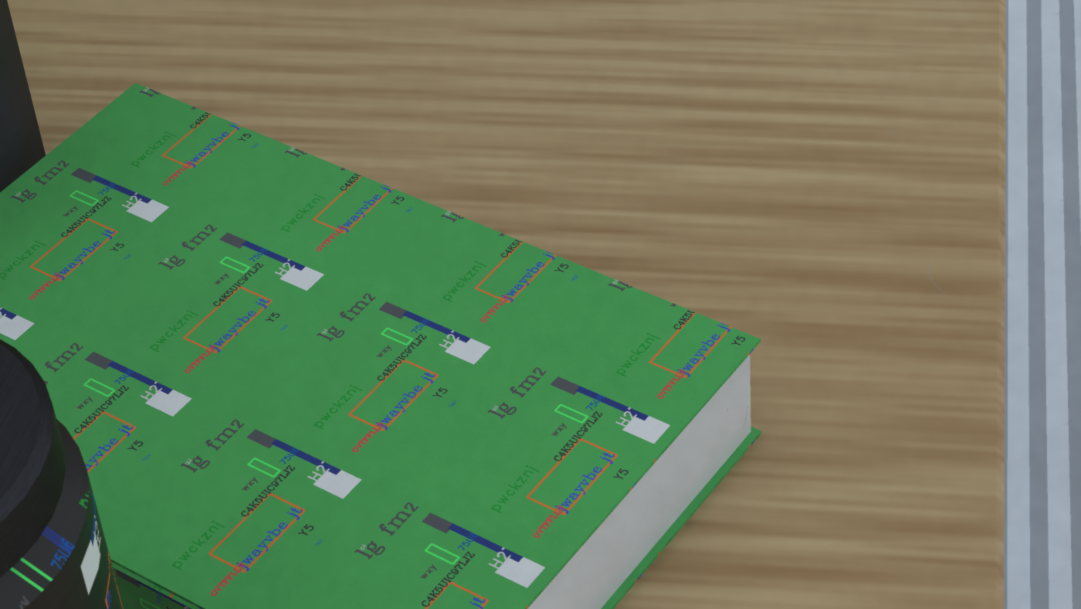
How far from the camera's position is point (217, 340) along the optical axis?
24.21 inches

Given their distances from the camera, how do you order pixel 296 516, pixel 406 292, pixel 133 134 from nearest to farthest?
1. pixel 296 516
2. pixel 406 292
3. pixel 133 134

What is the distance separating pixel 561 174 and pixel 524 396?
0.123 metres

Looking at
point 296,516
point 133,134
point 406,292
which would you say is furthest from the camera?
point 133,134

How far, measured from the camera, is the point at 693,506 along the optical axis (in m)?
0.607

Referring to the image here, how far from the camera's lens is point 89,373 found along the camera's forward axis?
60.9 cm

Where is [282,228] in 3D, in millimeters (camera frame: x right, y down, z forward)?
(-64, -19, 644)

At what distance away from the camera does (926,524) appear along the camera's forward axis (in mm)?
601

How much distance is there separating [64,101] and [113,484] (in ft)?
0.628

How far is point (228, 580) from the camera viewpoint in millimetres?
559

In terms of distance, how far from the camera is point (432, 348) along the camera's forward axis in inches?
23.94

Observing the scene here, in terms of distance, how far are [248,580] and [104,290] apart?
10.6 cm

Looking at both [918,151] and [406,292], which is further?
[918,151]

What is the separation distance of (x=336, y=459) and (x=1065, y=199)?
1.233 metres

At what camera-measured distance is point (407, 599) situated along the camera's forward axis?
551 mm

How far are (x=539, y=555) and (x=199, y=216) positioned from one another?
0.481 feet

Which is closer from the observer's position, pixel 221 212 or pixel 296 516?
pixel 296 516

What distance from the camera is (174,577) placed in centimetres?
56.0

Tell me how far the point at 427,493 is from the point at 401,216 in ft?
0.315

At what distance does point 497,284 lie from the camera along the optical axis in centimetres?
62.3

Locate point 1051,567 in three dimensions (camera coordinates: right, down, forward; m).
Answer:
(0.298, 0.154, 1.505)

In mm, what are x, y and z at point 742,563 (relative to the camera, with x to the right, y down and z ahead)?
(47, 60, 595)
